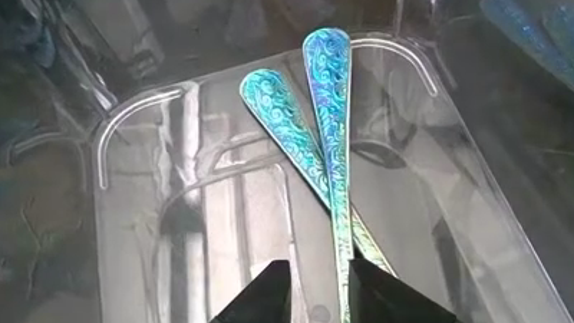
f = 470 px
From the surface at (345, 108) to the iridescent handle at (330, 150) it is 1.9cm.
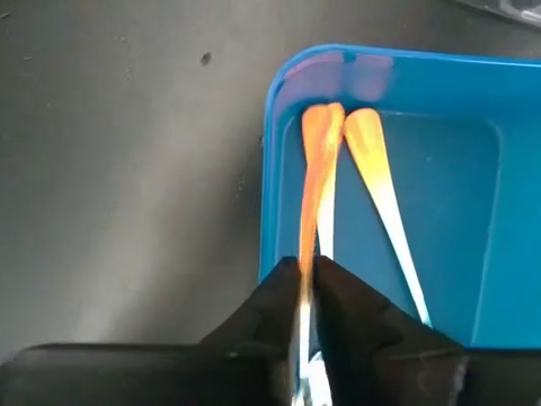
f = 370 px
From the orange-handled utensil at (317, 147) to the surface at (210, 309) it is 10.1cm.
